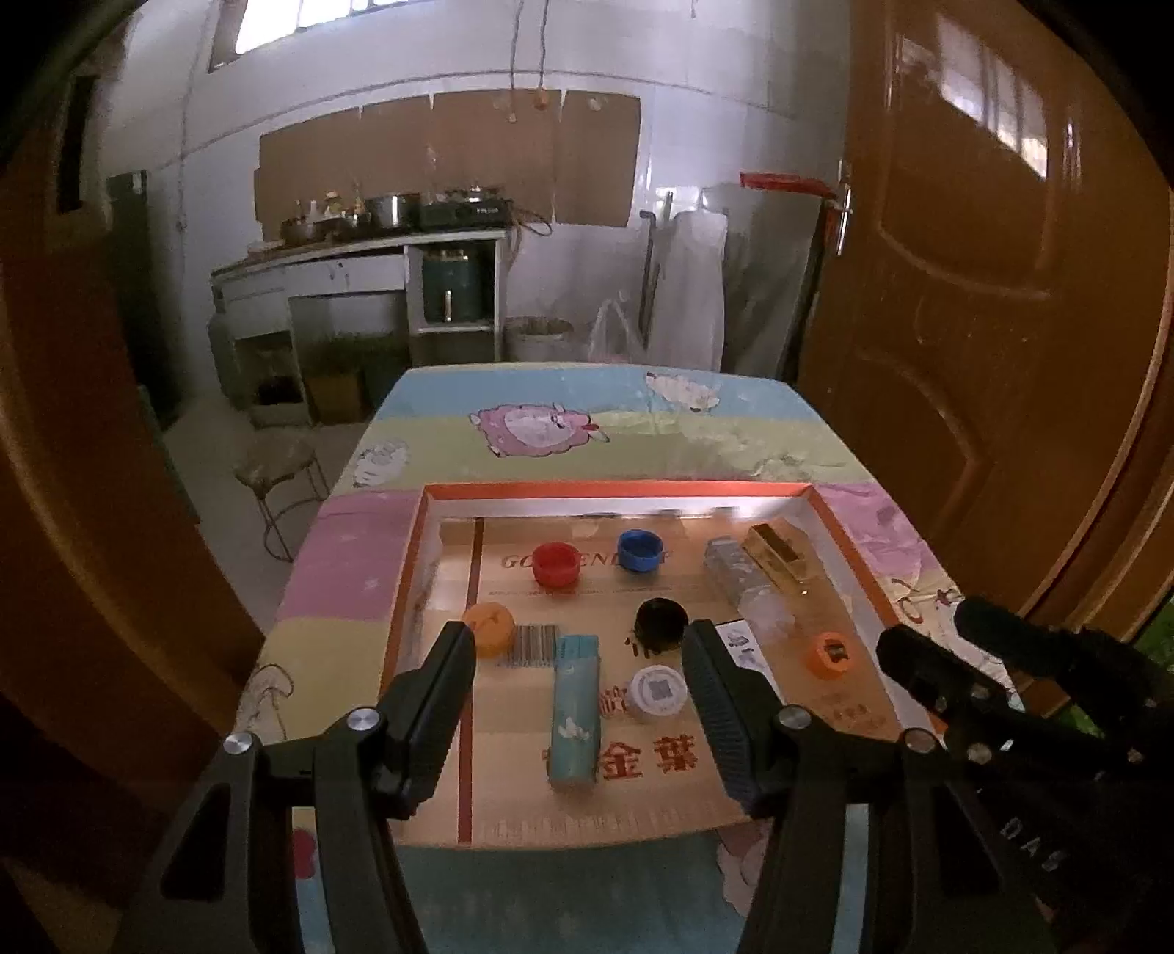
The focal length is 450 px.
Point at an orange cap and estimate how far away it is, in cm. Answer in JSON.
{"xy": [489, 627], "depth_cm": 22.9}
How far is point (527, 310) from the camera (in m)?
1.849
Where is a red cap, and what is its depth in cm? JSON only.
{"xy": [554, 562], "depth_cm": 27.9}
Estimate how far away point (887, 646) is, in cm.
12.0
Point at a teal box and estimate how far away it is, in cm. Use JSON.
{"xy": [576, 708], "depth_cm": 20.0}
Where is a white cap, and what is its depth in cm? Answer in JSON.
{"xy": [657, 690], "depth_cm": 21.0}
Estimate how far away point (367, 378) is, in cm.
161.1
